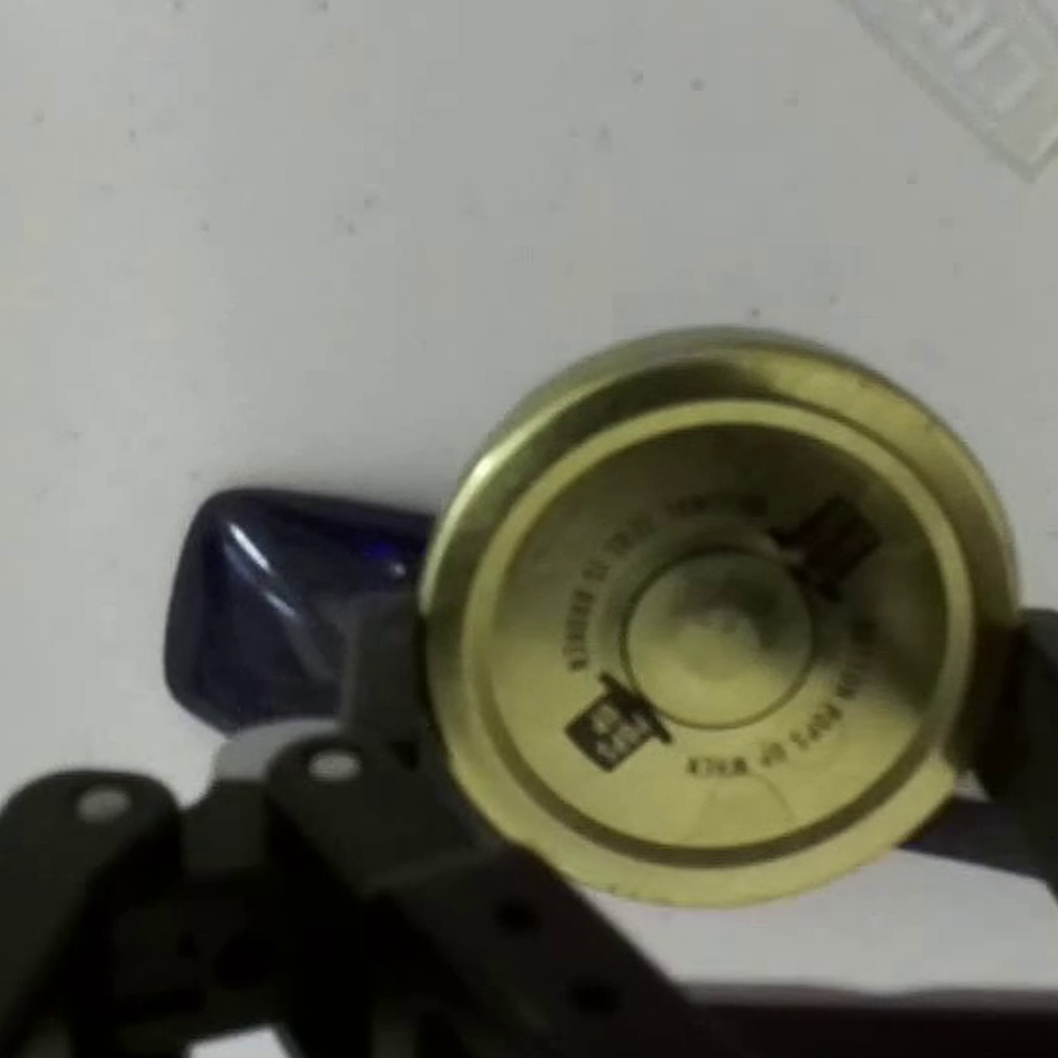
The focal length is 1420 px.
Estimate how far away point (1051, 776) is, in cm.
14.6
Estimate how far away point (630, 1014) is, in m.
0.09
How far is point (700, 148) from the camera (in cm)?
20.4
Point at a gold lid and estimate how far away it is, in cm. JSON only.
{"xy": [719, 570], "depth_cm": 16.1}
